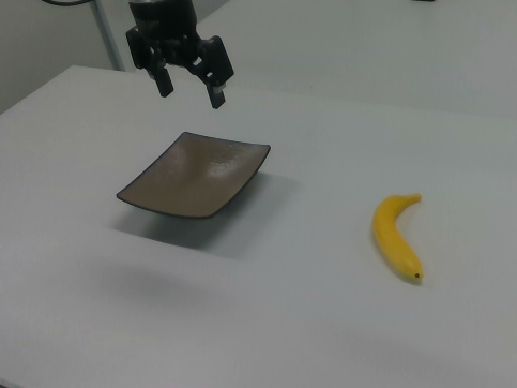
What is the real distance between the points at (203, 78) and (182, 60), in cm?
3.6
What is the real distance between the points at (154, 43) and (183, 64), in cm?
5.1
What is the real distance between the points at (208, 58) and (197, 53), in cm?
3.8
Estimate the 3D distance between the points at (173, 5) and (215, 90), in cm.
12.7
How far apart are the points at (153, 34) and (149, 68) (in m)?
0.097
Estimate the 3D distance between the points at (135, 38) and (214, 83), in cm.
12.5
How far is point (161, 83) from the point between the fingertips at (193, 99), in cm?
5.0
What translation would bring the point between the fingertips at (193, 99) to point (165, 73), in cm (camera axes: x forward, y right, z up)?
0.4, -4.0, 3.6
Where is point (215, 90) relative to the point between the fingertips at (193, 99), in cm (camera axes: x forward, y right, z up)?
-4.6, 4.0, 0.9
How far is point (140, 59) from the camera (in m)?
0.890
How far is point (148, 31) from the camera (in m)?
0.806
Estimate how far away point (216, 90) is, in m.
0.862
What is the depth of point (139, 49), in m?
0.882
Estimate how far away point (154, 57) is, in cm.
86.4
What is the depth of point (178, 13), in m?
0.799
